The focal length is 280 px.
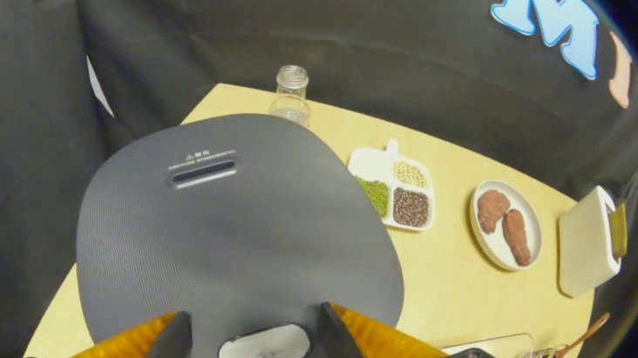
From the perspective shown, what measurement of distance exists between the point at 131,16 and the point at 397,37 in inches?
24.63

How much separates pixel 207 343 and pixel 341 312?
0.085 m

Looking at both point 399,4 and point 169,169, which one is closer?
point 169,169

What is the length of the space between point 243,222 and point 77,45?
72.4cm

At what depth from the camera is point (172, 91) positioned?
2.197ft

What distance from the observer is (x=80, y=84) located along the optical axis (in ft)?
1.600

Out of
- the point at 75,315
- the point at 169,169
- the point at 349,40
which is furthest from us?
the point at 349,40

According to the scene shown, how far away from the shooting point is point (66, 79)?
17.39 inches

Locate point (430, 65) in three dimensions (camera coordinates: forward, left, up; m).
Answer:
(0.542, -0.261, 0.282)

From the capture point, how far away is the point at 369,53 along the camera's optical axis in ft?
1.800

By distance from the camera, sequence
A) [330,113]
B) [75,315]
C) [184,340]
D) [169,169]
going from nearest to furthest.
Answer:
[184,340]
[169,169]
[75,315]
[330,113]

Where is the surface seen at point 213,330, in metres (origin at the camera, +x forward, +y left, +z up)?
(0.139, 0.060, -0.106)

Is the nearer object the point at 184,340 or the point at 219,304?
the point at 184,340

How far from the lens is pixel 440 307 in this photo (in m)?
0.367

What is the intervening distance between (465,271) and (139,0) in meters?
0.944

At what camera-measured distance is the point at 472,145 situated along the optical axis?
688mm

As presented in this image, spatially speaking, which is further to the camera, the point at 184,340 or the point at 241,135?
the point at 241,135

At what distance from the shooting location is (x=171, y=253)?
0.538 feet

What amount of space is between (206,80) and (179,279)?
65.6 cm

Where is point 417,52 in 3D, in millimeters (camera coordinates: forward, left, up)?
(524, -228, 306)

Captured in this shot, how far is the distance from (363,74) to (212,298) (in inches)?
23.33

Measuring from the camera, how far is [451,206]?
0.510 meters

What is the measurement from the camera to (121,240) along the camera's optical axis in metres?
0.160
